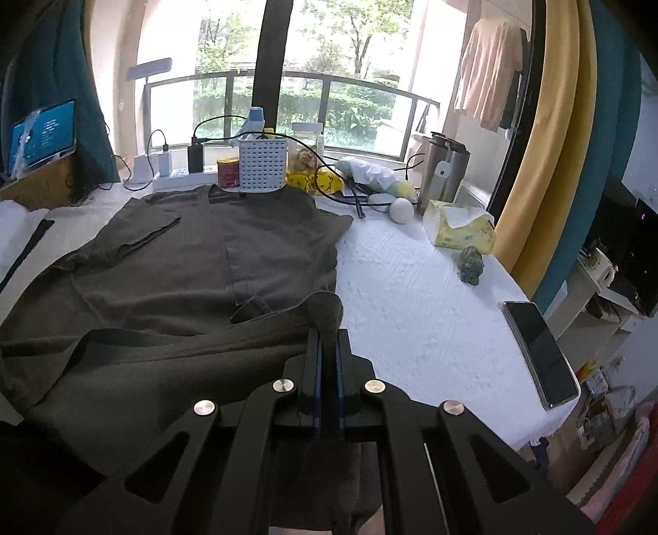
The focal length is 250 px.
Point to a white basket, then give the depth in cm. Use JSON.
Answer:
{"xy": [263, 164], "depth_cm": 43.9}

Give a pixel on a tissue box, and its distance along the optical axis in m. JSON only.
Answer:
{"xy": [459, 231], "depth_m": 0.351}

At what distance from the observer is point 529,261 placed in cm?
52.9

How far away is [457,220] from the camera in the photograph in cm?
35.0

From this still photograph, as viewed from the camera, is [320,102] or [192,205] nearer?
[192,205]

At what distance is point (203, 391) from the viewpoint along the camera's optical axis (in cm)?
11.3

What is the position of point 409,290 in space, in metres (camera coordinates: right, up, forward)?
(0.099, -0.022, 0.288)

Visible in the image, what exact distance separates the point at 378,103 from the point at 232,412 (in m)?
2.17

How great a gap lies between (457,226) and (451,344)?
0.638 ft

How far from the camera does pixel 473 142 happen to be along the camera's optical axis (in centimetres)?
161.6

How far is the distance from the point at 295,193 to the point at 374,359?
32.5cm

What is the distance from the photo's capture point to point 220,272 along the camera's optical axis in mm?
274

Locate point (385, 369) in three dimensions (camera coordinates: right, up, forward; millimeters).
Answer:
(51, -85, 204)

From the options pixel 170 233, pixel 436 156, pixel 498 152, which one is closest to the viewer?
pixel 170 233

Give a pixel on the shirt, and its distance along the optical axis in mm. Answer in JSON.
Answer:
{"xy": [164, 263], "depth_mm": 275}

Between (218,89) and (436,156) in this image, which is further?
(218,89)

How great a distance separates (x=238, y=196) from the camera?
43.7cm

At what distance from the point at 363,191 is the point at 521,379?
1.338 ft

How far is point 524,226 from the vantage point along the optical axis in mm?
477

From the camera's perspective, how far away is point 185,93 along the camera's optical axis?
1.35 metres
